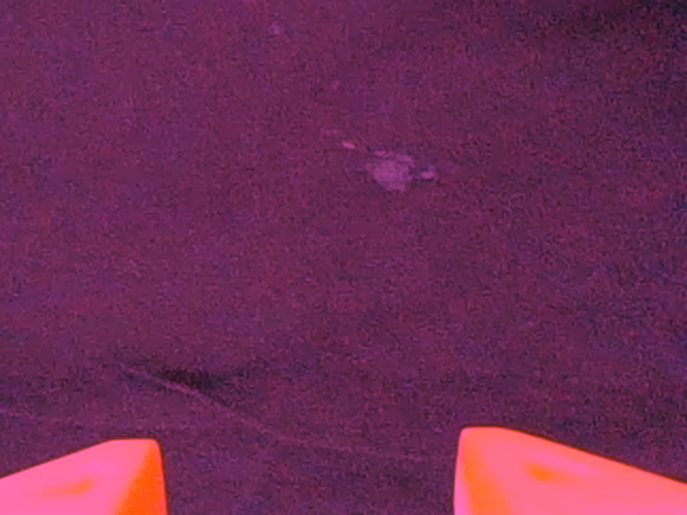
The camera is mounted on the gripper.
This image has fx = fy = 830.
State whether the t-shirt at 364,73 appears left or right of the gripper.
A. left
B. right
B. right
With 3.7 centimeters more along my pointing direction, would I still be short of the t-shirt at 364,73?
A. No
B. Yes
B. Yes
